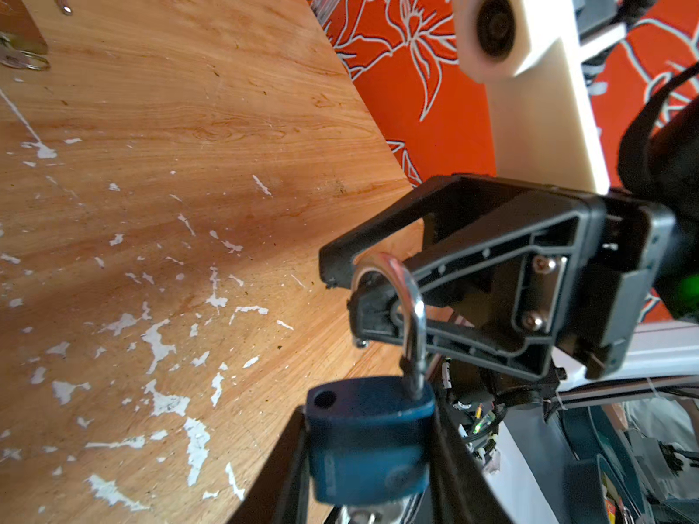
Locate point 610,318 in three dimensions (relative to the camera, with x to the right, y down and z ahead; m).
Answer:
(0.094, 0.019, 0.101)

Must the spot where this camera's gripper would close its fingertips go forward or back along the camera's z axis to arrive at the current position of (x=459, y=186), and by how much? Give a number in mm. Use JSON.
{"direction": "forward", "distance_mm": 47}

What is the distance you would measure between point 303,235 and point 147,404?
213 mm

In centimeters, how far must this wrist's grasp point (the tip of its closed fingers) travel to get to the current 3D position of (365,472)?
1.5

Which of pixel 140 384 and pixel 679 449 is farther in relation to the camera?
pixel 679 449

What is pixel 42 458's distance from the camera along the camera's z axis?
6.91 inches

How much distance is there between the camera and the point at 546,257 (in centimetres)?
9.7

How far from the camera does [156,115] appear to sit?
301mm

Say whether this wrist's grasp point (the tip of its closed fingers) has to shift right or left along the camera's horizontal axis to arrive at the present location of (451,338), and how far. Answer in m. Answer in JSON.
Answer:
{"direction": "right", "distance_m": 0.032}

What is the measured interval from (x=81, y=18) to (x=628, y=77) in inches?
28.87

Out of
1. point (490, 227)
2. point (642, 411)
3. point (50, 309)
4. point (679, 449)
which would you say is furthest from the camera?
point (642, 411)

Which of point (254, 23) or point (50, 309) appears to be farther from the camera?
point (254, 23)

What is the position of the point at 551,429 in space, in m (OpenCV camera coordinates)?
(0.436, 0.336, 0.617)

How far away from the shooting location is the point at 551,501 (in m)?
0.50

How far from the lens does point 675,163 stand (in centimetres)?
12.1

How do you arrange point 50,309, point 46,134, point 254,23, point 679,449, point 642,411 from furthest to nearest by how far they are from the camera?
point 642,411, point 679,449, point 254,23, point 46,134, point 50,309

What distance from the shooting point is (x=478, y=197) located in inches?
5.36

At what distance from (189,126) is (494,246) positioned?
0.34 m

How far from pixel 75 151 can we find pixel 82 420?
0.610ft

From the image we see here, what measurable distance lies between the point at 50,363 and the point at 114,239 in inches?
3.41

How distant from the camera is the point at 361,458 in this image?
0.08 metres

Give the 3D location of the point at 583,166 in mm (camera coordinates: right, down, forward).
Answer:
(91, -35, 107)

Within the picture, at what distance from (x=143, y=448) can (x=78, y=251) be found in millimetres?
134

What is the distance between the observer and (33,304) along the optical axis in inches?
7.72

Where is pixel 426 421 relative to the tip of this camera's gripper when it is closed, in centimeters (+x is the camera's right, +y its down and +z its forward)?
(1.7, -0.6, -1.2)

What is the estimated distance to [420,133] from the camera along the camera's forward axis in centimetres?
67.3

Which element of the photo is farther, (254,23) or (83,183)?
(254,23)
